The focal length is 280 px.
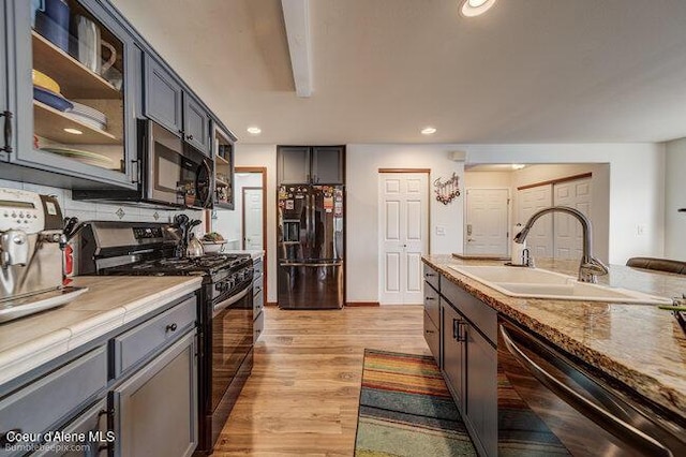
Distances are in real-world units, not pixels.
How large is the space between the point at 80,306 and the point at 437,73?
2.49 meters

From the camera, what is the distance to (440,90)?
2.43m

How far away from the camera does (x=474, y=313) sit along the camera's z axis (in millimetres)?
1286

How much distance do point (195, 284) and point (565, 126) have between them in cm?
421

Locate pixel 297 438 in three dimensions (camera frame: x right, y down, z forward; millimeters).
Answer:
(-256, 1176, 1544)

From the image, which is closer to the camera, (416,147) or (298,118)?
(298,118)

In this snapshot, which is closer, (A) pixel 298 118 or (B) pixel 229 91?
(B) pixel 229 91

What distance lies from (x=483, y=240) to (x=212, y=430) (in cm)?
561

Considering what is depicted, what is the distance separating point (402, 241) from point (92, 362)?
3.74 meters

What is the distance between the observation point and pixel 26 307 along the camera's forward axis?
743 mm

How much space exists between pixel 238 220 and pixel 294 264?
219cm

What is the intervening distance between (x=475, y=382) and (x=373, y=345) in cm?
148

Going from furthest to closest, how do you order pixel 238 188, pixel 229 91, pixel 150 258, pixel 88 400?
pixel 238 188
pixel 229 91
pixel 150 258
pixel 88 400

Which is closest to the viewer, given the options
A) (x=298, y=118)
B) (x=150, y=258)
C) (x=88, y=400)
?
(x=88, y=400)

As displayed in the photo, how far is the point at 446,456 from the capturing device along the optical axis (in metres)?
1.42

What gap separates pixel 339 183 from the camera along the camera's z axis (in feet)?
12.9

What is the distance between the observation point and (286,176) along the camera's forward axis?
3.93 metres

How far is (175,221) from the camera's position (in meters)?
2.29

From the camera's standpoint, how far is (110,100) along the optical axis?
52.7 inches

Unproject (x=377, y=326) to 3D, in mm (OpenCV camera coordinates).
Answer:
(407, 1145, 3211)

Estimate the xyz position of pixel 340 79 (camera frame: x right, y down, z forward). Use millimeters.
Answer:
(-22, -1199, 2221)

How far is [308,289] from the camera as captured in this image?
3.79m

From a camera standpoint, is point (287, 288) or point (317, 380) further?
point (287, 288)
